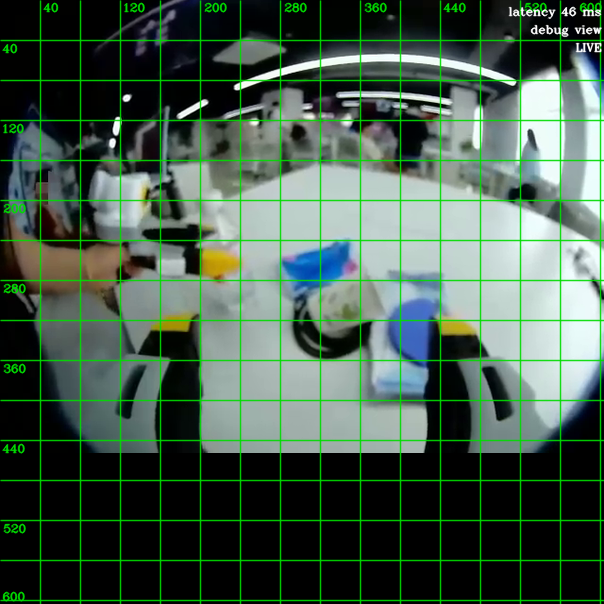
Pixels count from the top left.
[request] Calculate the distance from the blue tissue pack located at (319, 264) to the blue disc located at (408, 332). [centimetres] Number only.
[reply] 17.7
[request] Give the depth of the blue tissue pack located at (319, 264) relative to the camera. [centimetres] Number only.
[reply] 32.8
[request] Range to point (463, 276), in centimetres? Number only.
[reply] 29.7
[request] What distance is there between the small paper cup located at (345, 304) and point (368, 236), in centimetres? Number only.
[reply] 26.7
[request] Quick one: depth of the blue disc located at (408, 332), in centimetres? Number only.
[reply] 20.9
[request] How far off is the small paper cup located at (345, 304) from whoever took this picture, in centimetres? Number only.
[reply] 20.6
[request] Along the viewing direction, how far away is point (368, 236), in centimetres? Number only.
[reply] 44.7
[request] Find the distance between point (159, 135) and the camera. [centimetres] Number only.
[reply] 45.7
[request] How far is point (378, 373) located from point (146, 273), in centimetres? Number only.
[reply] 48.0
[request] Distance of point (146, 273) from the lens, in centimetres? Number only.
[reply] 33.6
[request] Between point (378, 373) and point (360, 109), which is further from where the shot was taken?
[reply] point (360, 109)
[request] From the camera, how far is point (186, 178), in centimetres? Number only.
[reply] 167.7
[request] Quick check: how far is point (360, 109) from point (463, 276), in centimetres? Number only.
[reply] 331.8
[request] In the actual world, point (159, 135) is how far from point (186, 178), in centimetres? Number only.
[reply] 144.7
